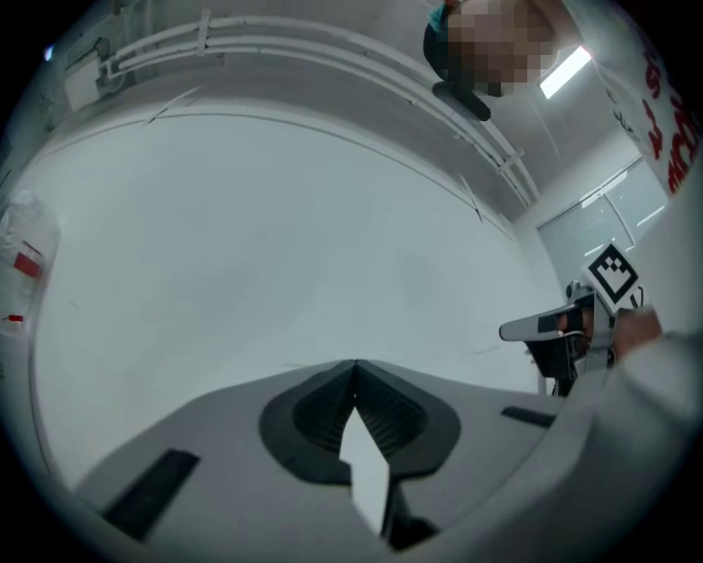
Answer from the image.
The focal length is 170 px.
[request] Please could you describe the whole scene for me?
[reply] A wide fisheye view shows a gripper in front of a large, mostly empty white surface. A person with a blurred face leans in from the upper right, near a second gripper-like device with a black-and-white square marker. A clear plastic bag or wrapper with red markings lies at the left, and white pipes run along the top.
[request] From the camera's point of view, which is nearer: pixel [355, 180] or pixel [280, 220]?
[reply] I'd say pixel [280, 220].
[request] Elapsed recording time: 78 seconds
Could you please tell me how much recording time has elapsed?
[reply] 78 seconds
[request] Is the spot at [275, 242] nearer the camera than pixel [486, 287] is?
[reply] yes
[request] What's the as-the-crow-flies distance from pixel [221, 230] to pixel [355, 328]? (in meters)
[reply] The distance is about 0.374 m.
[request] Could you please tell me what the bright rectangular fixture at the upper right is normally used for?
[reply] It is a light, normally used to illuminate a room.
[request] What's the spatial distance between the spot at [275, 242] and pixel [280, 220]? (in meters)
[reply] Just about 0.066 m.
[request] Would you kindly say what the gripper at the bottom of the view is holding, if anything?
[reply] It doesn't appear to be holding any object, and its dark jaws look closed together at the tips.
